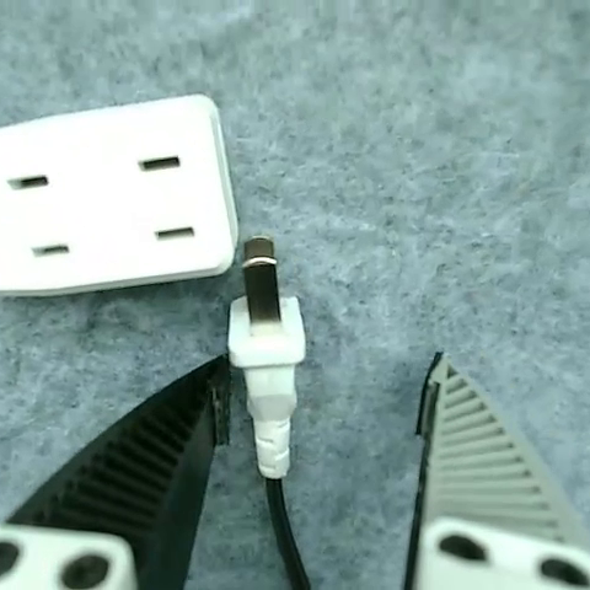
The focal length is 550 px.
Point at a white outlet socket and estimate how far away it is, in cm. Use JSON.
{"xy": [74, 196], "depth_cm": 10.0}
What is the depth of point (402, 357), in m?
0.137
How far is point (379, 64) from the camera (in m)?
0.118
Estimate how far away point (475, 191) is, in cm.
12.7
